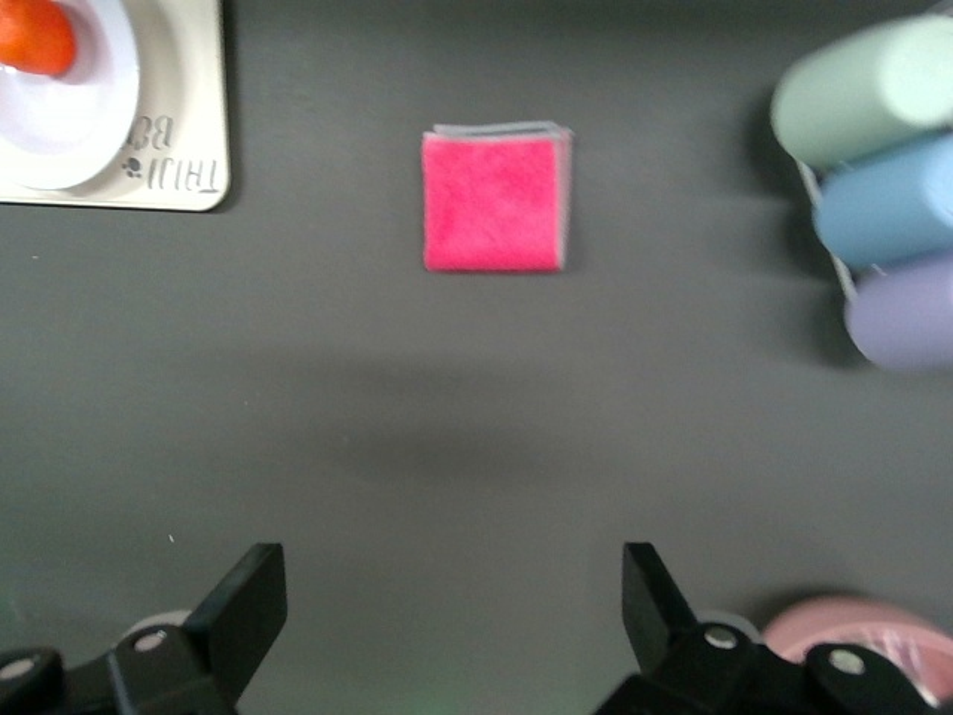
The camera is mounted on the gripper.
width of the pink cloth near (495, 200) - 125 millimetres
Euclidean the plate near (93, 109)–the pink cloth near (495, 200) - 407 millimetres
